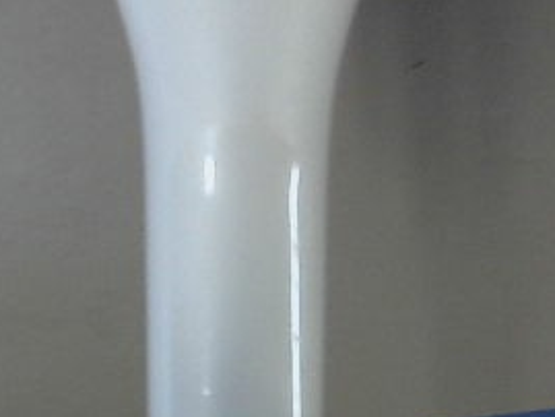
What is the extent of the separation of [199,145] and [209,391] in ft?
0.11

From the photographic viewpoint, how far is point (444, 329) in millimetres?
319

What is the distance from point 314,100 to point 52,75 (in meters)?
0.15

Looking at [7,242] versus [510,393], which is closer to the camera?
[7,242]

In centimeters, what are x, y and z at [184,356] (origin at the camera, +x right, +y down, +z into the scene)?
(-1.2, 2.0, 12.7)

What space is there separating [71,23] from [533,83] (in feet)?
0.43

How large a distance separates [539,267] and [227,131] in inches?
8.31

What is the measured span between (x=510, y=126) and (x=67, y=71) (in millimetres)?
129

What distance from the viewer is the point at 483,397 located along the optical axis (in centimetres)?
33.3

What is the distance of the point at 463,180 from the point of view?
0.967ft

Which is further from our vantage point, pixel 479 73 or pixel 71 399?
pixel 71 399

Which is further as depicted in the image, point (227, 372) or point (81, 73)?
point (81, 73)

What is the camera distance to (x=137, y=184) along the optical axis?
0.28 m

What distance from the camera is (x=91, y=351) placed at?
0.997 feet

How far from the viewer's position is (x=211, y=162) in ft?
0.41

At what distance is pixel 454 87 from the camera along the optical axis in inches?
11.07

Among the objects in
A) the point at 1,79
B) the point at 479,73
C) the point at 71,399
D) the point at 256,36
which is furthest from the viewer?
the point at 71,399

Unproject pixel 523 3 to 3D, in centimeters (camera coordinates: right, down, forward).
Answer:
(6.6, -5.6, 27.3)

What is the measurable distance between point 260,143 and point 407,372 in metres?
0.22

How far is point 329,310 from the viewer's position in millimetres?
309

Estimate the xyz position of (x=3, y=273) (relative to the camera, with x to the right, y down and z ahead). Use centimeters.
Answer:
(-8.5, 2.0, 28.7)

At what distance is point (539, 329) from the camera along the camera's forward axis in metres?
0.32

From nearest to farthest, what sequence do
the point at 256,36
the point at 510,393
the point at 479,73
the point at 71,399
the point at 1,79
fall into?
the point at 256,36 < the point at 1,79 < the point at 479,73 < the point at 71,399 < the point at 510,393
